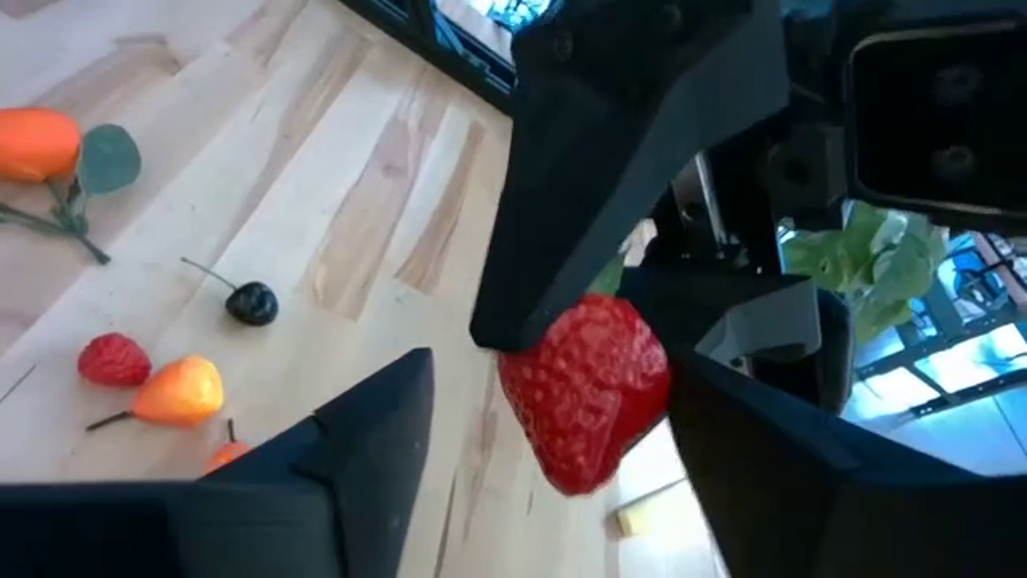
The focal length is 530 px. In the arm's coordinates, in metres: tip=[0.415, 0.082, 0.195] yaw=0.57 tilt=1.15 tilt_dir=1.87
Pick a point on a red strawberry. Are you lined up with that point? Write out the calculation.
Red strawberry: pixel (586, 384)
Where the gripper would land, going straight down: (561, 374)
Gap right in the picture ≈ -0.009 m, after correcting for the viewing angle (in raw pixels, the point is right of the landing spot)
Gap up in the picture ≈ -0.013 m
Picture right, in the arm's axes = (cos(yaw), sin(yaw)) = (cos(0.57), sin(0.57)) = (0.842, 0.540)
Picture up, in the arm's axes = (-sin(yaw), cos(yaw)) = (-0.540, 0.842)
Move = gap right × picture right + gap up × picture up = -0.009 × (0.842, 0.540) + (-0.013) × (-0.540, 0.842) = (-0.001, -0.016) m
New position = tip + move = (0.415, 0.082) + (-0.001, -0.016) = (0.414, 0.066) m
Distance to move = √((-0.001)² + (-0.016)²) = 0.016 m
Lined up (within 0.02 m)? 0.016 < 0.02, so yes
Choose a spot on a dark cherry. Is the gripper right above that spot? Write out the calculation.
Dark cherry: pixel (251, 304)
Where the gripper would land, going straight down: (561, 374)
Gap right in the picture ≈ -0.066 m
Gap up in the picture ≈ 0.116 m
Picture right, in the arm's axes = (cos(yaw), sin(yaw)) = (cos(0.57), sin(0.57)) = (0.842, 0.540)
Picture up, in the arm's axes = (-sin(yaw), cos(yaw)) = (-0.540, 0.842)
Move = gap right × picture right + gap up × picture up = -0.066 × (0.842, 0.540) + 0.116 × (-0.540, 0.842) = (-0.118, 0.062) m
New position = tip + move = (0.415, 0.082) + (-0.118, 0.062) = (0.297, 0.144) m
Distance to move = √((-0.118)² + 0.062²) = 0.133 m
Lined up (within 0.02 m)? 0.133 ≥ 0.02, so no
